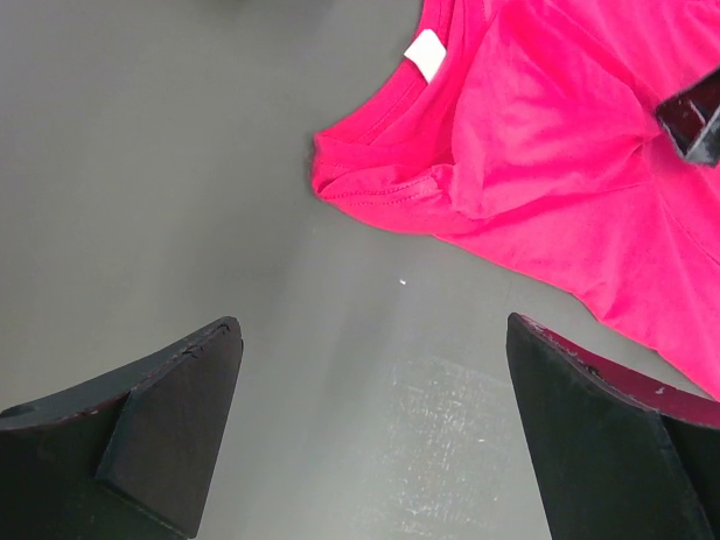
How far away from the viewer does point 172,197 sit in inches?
11.15

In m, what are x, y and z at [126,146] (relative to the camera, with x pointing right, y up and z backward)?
(-0.144, 0.076, -0.281)

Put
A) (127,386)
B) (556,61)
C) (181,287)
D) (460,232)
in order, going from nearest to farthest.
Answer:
(127,386) < (181,287) < (460,232) < (556,61)

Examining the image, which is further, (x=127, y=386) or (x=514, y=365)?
(x=514, y=365)

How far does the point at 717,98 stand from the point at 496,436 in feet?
0.860

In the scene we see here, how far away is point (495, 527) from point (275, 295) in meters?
0.214

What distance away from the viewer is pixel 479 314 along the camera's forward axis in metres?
0.315

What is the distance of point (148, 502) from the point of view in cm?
9.0

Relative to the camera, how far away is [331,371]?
0.292 metres

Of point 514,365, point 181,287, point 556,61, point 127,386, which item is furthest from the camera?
point 556,61

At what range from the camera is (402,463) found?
0.970 ft

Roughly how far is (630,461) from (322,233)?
9.51 inches

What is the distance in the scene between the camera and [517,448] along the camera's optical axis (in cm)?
31.2

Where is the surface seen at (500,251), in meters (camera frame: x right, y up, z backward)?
(0.097, 0.013, -0.314)

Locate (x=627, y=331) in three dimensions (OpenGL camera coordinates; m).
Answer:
(0.199, -0.046, -0.333)

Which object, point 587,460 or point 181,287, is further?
point 181,287

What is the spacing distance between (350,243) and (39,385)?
0.200 meters

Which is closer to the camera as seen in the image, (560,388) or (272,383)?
(560,388)

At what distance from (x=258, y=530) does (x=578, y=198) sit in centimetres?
30.8

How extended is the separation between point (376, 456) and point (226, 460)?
0.093m

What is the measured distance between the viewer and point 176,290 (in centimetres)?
27.9

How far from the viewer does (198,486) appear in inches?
4.51

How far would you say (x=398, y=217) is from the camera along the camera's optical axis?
28.4 centimetres
